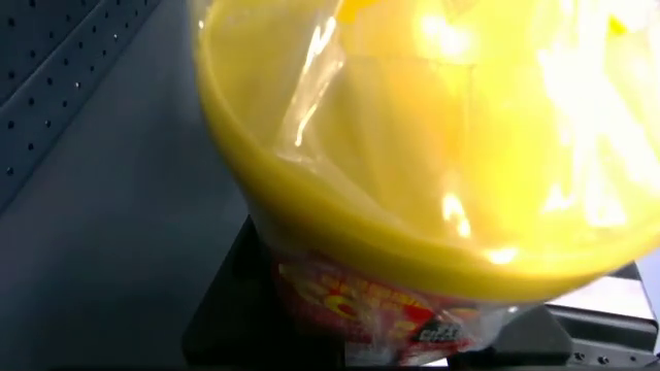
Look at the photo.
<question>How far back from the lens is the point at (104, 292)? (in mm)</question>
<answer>230 millimetres.</answer>
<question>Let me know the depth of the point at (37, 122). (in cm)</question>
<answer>27.5 centimetres.</answer>
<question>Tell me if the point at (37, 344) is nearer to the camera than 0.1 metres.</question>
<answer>No.</answer>
